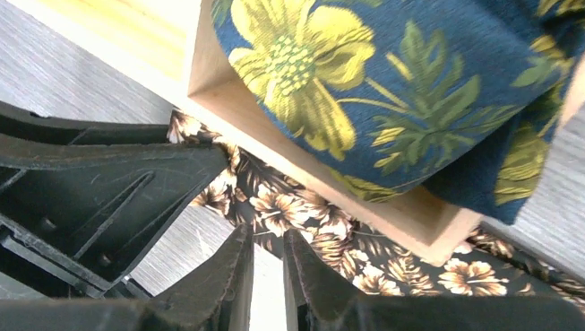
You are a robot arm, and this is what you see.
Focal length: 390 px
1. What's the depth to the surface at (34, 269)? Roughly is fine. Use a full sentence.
From the lens, the surface at (34, 269) is about 15 centimeters away.
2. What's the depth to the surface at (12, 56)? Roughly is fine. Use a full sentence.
From the lens, the surface at (12, 56) is about 29 centimeters away.
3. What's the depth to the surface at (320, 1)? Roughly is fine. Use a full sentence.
From the lens, the surface at (320, 1) is about 9 centimeters away.
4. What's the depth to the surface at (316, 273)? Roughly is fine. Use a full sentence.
From the lens, the surface at (316, 273) is about 9 centimeters away.
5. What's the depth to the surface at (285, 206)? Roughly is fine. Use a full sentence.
From the lens, the surface at (285, 206) is about 20 centimeters away.
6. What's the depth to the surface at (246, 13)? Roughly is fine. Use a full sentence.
From the lens, the surface at (246, 13) is about 10 centimeters away.
